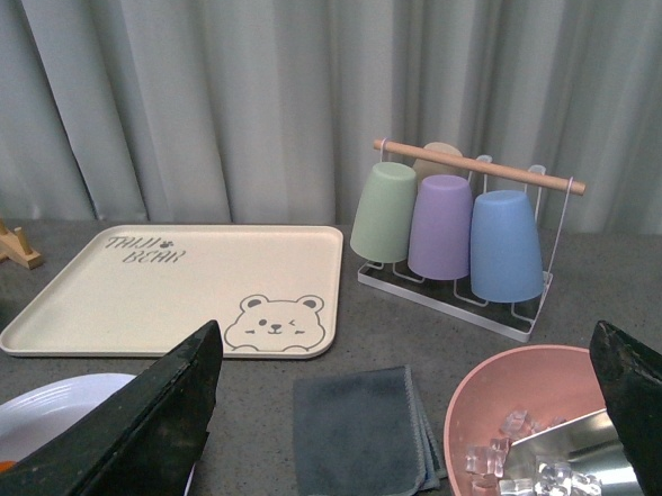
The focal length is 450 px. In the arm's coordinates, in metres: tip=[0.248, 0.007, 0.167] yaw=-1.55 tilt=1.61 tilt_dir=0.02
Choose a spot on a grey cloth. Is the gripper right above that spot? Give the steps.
Grey cloth: pixel (364, 440)
Spot straight below the gripper: below the image
Offset right in the image ≈ -0.010 m
Offset up in the image ≈ 0.187 m
Image right, in the arm's axes = (cos(yaw), sin(yaw)) = (cos(-1.55), sin(-1.55)) = (0.021, -1.000)
Image up, in the arm's axes = (-sin(yaw), cos(yaw)) = (1.000, 0.021)
Move = offset right × image right + offset up × image up = -0.010 × (0.021, -1.000) + 0.187 × (1.000, 0.021) = (0.187, 0.014) m
Goal = tip + move = (0.248, 0.007) + (0.187, 0.014) = (0.435, 0.021) m
Length of the move = √(0.187² + 0.014²) = 0.188 m
Lined up (within 0.02 m)? 0.188 ≥ 0.02, so no
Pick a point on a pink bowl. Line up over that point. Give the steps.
Pink bowl: pixel (544, 380)
Spot straight below the gripper: below the image
Offset right in the image ≈ 0.144 m
Offset up in the image ≈ 0.199 m
Image right, in the arm's axes = (cos(yaw), sin(yaw)) = (cos(-1.55), sin(-1.55)) = (0.021, -1.000)
Image up, in the arm's axes = (-sin(yaw), cos(yaw)) = (1.000, 0.021)
Move = offset right × image right + offset up × image up = 0.144 × (0.021, -1.000) + 0.199 × (1.000, 0.021) = (0.202, -0.140) m
Goal = tip + move = (0.248, 0.007) + (0.202, -0.140) = (0.450, -0.133) m
Length of the move = √(0.202² + (-0.140)²) = 0.246 m
Lined up before moving (within 0.02 m)? 0.246 ≥ 0.02, so no
